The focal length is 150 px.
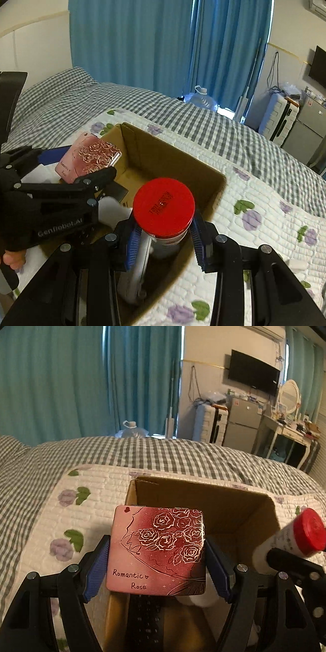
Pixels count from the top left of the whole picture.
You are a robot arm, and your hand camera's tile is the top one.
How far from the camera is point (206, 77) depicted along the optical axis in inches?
72.19

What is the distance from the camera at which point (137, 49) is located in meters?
1.034

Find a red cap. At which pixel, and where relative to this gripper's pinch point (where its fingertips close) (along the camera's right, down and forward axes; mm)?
[164,203], offset (-3, -18, -40)

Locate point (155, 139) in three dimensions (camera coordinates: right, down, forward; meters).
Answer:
(-0.012, -0.034, 0.227)

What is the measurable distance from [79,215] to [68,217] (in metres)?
0.010

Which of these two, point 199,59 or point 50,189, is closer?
point 50,189

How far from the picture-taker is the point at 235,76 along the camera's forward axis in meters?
1.604

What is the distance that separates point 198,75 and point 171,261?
221.1cm

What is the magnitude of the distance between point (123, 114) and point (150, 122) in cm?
8.9

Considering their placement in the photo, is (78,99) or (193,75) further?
(193,75)

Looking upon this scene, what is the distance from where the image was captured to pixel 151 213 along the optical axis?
86mm

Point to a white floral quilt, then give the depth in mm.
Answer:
(266, 213), 256 mm

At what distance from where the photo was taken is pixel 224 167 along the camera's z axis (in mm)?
315

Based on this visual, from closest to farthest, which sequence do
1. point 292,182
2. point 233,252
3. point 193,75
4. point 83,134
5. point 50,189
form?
1. point 233,252
2. point 50,189
3. point 83,134
4. point 292,182
5. point 193,75

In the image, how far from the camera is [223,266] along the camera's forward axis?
0.054 meters

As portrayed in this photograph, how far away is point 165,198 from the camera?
0.089 m

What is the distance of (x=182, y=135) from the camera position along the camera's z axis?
37.1 centimetres

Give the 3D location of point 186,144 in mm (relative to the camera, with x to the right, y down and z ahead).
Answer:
(53, -43, 355)

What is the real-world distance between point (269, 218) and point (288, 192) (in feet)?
0.382
